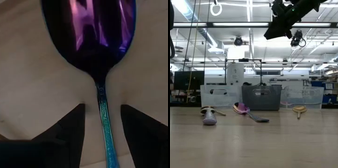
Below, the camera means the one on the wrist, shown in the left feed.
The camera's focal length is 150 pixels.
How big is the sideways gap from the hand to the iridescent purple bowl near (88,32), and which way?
Left by 1.2 centimetres
